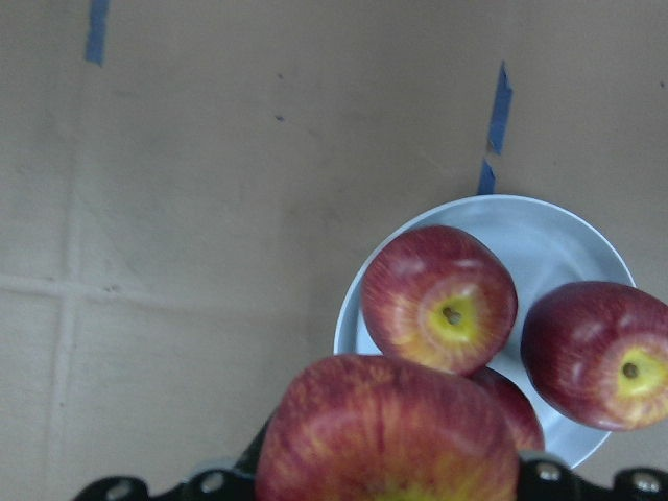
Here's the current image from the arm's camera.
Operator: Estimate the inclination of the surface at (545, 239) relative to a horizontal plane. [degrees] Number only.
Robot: 23
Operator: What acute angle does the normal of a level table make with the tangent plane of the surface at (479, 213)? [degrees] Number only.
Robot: 56
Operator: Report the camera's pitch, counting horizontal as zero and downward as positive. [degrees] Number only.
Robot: 83
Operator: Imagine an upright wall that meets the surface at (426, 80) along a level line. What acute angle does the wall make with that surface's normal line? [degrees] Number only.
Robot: 0
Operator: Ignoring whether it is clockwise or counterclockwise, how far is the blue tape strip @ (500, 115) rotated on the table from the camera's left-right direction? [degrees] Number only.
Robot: 81
